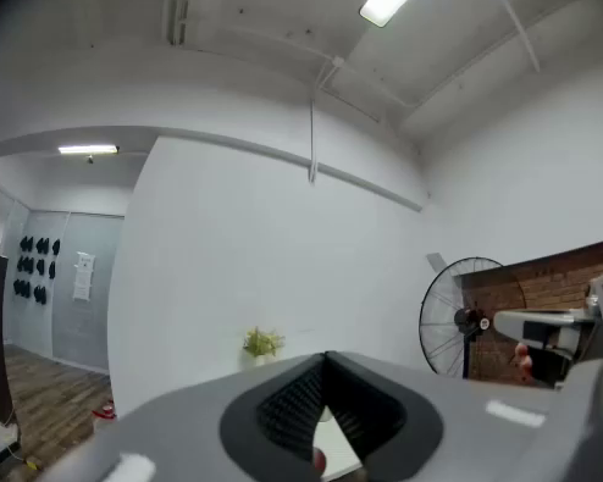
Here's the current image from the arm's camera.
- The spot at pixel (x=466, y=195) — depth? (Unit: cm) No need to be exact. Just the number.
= 139
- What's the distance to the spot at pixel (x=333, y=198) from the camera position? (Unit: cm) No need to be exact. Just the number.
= 130
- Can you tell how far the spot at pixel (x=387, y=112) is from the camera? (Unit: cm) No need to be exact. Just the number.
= 193
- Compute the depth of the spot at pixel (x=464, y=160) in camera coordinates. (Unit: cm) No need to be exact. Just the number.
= 145
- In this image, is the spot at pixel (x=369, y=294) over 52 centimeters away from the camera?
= Yep
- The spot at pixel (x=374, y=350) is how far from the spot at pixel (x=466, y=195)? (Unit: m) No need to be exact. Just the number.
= 1.68
